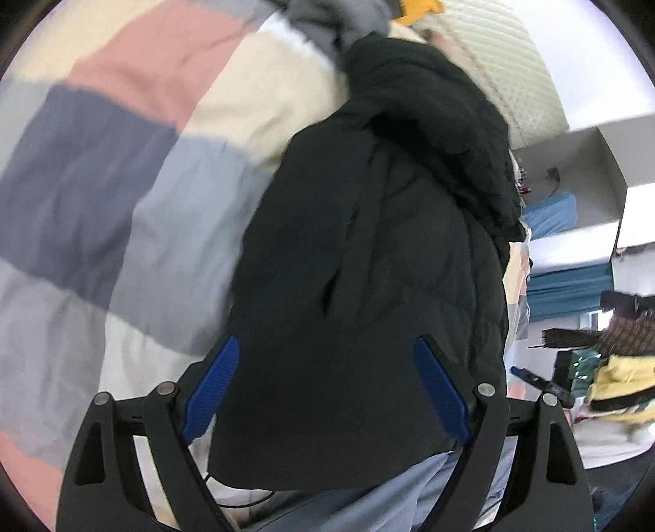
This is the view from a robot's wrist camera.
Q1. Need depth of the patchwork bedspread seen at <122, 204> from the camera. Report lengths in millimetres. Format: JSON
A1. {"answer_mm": 110}

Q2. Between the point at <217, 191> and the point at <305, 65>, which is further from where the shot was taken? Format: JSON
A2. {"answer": "point at <305, 65>"}

